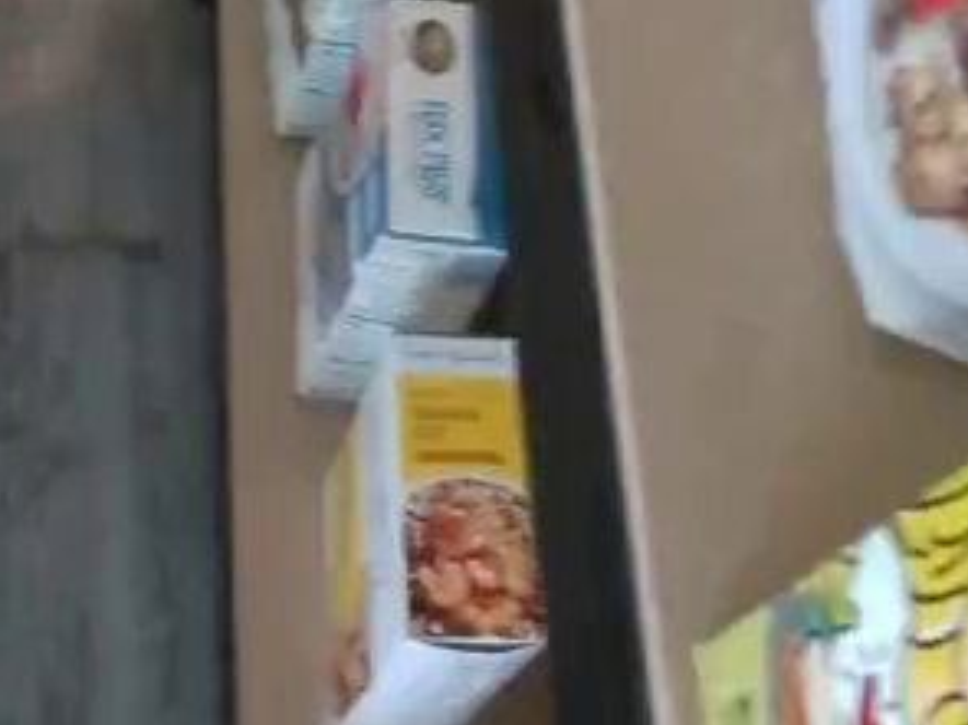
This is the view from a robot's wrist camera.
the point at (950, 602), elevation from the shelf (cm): 9
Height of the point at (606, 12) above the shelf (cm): 0
